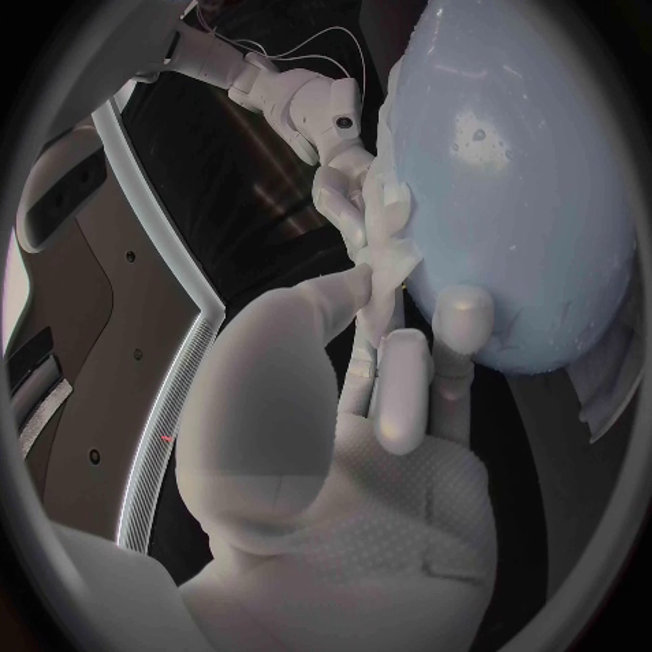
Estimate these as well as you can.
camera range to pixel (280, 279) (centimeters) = 136.2
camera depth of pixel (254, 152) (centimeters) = 82.4
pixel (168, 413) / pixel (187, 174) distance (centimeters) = 131.4
